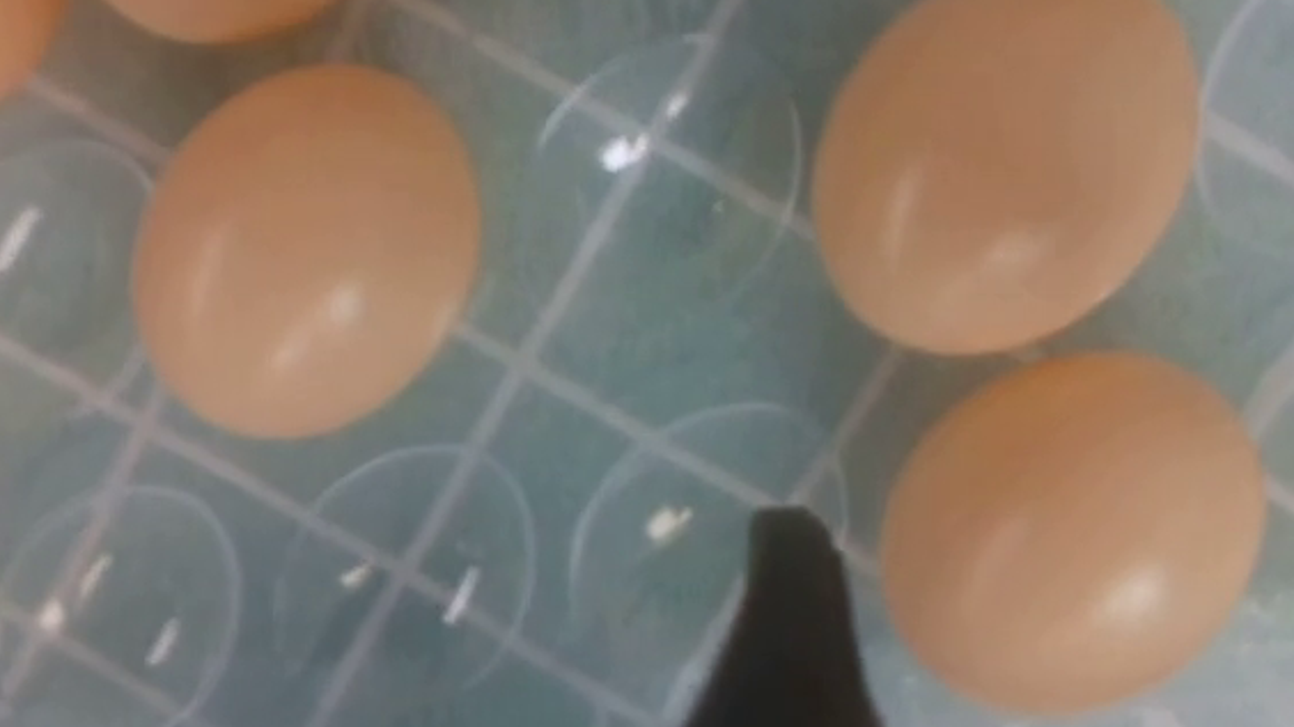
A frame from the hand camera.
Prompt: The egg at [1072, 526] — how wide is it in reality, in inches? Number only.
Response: 1.9

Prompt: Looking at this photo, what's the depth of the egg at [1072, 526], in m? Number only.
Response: 0.167

